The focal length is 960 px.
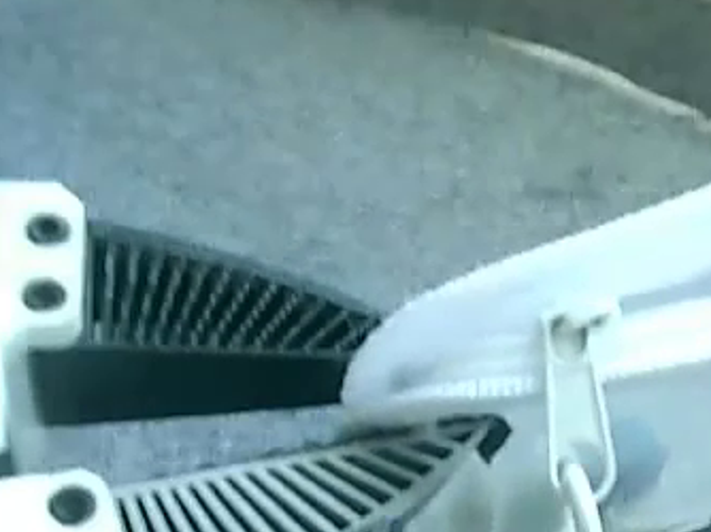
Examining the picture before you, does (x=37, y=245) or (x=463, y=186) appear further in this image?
(x=463, y=186)

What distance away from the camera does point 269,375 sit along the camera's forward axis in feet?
0.503

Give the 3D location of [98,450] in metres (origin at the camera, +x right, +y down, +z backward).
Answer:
(-0.099, 0.072, -0.385)

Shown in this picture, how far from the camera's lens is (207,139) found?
51.4cm

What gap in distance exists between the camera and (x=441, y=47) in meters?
0.534

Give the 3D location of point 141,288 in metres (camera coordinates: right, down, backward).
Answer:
(-0.031, 0.004, -0.148)

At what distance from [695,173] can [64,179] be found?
0.309m

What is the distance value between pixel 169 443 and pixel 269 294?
240mm

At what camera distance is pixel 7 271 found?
13.2cm

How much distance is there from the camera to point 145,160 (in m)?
0.511

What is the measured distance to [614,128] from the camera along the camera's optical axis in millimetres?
464

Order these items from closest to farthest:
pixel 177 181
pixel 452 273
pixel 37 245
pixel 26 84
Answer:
1. pixel 37 245
2. pixel 452 273
3. pixel 177 181
4. pixel 26 84

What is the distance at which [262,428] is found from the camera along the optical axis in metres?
0.377

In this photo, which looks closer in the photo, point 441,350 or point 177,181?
point 441,350

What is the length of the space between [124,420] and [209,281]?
0.082ft

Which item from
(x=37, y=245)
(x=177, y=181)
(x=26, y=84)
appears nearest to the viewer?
(x=37, y=245)

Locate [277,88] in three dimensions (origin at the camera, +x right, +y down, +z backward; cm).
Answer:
(-4.0, -9.4, -53.6)

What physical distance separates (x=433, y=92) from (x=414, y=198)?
0.080 metres

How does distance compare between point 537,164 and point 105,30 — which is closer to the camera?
point 537,164

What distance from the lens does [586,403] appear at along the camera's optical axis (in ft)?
0.434

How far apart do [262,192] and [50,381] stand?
0.340 metres

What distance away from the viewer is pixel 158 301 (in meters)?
0.148

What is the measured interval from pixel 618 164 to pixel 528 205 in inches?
1.92
